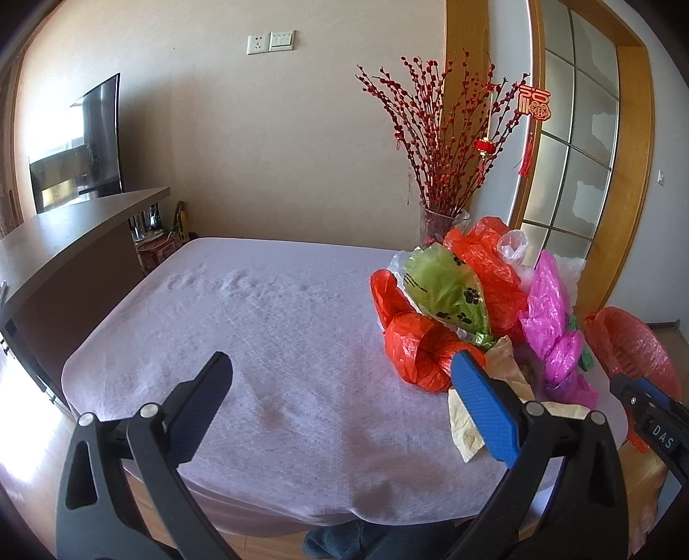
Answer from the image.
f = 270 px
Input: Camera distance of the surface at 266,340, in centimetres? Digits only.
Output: 26.3
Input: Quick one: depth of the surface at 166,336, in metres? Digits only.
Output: 0.247
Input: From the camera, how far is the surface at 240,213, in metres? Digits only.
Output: 0.976
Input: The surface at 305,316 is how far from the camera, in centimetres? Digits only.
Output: 30.0
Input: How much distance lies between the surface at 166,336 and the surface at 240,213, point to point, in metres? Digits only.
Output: 0.827
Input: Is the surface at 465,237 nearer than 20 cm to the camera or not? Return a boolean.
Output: false
